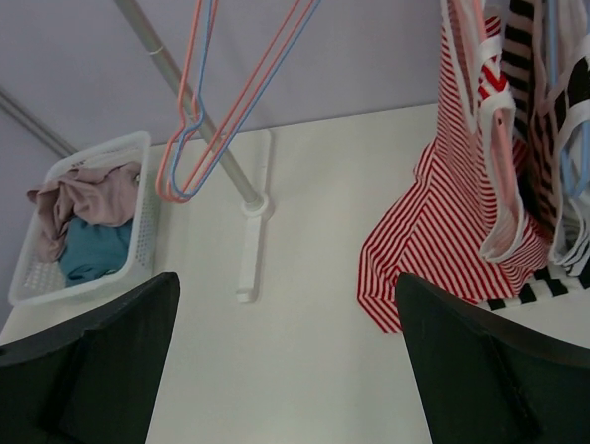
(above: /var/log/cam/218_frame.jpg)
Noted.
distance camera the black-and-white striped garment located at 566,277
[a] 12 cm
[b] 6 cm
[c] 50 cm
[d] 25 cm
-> c
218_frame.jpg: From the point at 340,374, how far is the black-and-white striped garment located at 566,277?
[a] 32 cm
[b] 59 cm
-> a
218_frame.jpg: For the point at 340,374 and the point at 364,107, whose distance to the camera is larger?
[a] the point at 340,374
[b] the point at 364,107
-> b
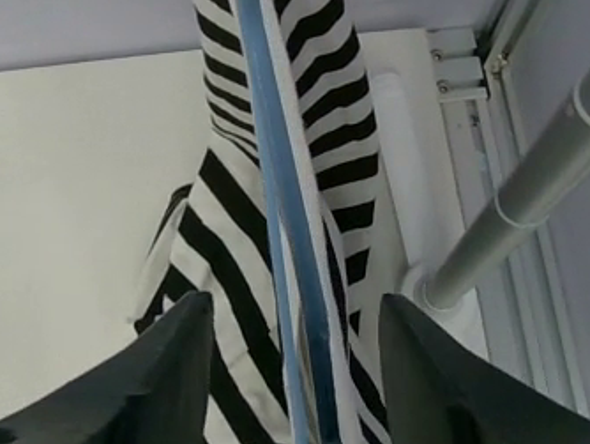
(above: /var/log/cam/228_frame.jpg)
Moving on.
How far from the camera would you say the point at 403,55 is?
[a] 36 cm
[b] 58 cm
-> b
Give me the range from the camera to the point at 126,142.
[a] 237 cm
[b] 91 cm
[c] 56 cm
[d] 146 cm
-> c
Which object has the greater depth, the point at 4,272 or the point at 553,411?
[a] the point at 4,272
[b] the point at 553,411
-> a
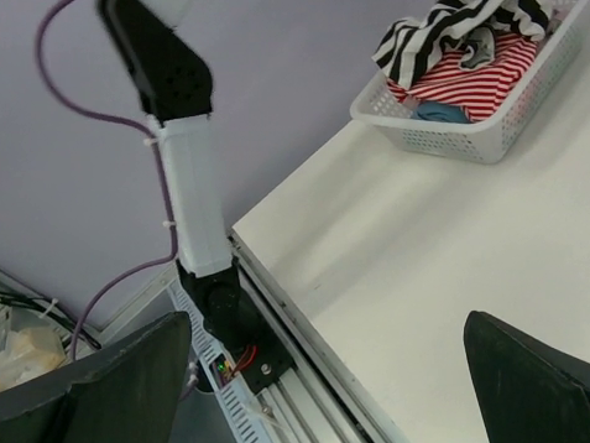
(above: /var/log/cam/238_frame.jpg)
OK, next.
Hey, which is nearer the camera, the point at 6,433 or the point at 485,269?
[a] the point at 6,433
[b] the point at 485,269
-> a
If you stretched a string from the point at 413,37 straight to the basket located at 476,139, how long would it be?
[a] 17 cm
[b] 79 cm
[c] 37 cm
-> a
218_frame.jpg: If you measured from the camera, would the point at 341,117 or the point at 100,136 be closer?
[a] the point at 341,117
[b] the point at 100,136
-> a
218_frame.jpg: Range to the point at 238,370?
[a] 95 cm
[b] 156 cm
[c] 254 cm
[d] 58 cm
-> d
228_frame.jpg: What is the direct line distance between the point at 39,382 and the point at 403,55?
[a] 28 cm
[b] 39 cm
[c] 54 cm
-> b
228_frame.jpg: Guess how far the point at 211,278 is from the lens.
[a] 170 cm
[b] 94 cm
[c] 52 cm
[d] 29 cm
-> c
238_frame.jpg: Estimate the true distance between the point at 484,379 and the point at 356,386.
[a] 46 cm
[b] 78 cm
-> a
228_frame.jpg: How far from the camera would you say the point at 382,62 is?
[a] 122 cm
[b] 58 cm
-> b
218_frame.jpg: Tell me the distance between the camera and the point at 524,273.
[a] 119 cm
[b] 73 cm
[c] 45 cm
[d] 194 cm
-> c
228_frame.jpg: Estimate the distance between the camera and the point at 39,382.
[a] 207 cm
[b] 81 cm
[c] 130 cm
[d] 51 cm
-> d
